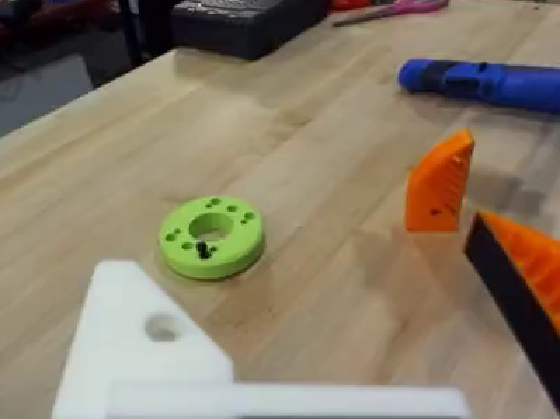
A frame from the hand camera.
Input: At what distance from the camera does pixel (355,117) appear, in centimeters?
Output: 60 cm.
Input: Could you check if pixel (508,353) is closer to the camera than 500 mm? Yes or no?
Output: Yes
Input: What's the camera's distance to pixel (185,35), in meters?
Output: Roughly 0.79 m.
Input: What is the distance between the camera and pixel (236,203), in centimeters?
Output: The camera is 45 cm from pixel (236,203).
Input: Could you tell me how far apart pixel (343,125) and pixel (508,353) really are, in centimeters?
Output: Straight line: 32 cm.
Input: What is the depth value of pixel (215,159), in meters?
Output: It's roughly 0.54 m from the lens.
